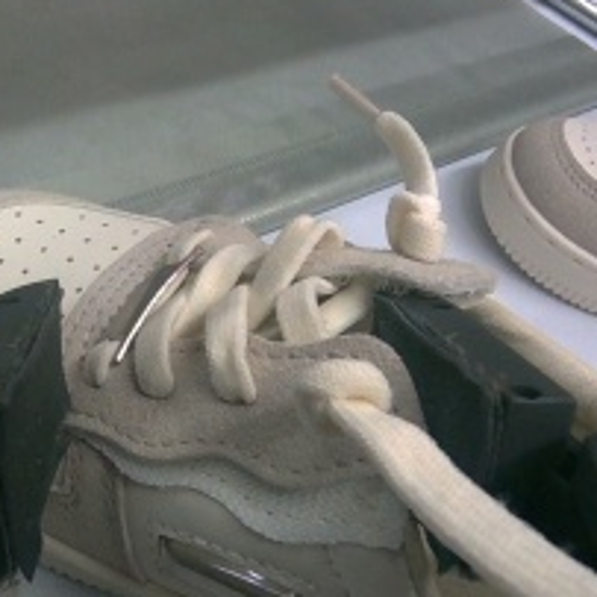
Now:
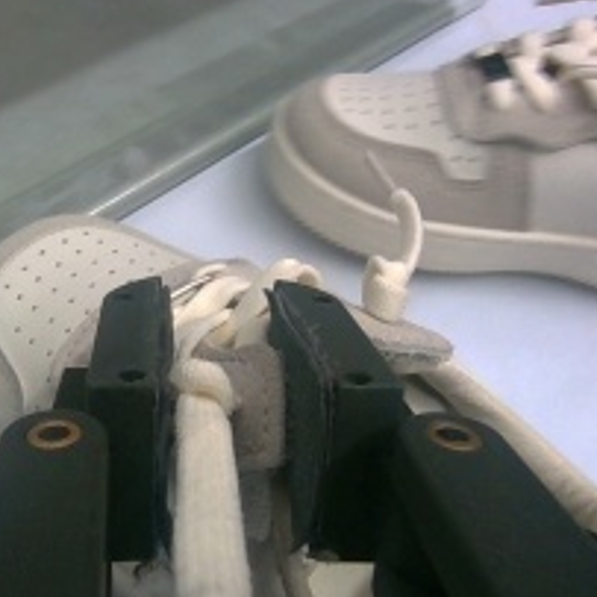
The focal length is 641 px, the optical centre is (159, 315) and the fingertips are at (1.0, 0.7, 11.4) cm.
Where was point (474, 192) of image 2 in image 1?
out of view
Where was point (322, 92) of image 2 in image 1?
[561, 137]
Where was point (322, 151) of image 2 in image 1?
[558, 199]
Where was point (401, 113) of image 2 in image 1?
out of view
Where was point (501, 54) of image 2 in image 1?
out of view
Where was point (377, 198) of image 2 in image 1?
out of view
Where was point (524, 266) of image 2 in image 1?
out of view
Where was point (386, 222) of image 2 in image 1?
out of view
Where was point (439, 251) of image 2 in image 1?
out of view
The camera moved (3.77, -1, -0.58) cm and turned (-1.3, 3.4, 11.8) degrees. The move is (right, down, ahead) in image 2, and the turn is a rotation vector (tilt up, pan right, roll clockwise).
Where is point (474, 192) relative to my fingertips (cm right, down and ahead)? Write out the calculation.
In image 1: out of view, so can't triangulate
Depth ~ 17.7 cm
Right of the camera = (x - centre x) * depth / focal length = (474 - 159) * 17.7 / 641 = 8.7 cm
Down from the camera = (y - centre y) * depth / focal length = (192 - 315) * 17.7 / 641 = -3.4 cm
Offset = (right, down, depth) - fingertips = (8.7, -3.4, 17.7) - (1.0, 0.7, 11.4) = (7.7, -4.1, 6.3) cm
Between the fingers? no
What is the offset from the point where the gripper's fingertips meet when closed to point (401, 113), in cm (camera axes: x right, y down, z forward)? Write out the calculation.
In image 1: out of view, so can't triangulate
Depth ~ 18.6 cm
Right of the camera = (x - centre x) * depth / focal length = (401 - 159) * 18.6 / 641 = 7.0 cm
Down from the camera = (y - centre y) * depth / focal length = (113 - 315) * 18.6 / 641 = -5.9 cm
Offset = (right, down, depth) - fingertips = (7.0, -5.9, 18.6) - (1.0, 0.7, 11.4) = (6.0, -6.6, 7.2) cm
Between the fingers? no
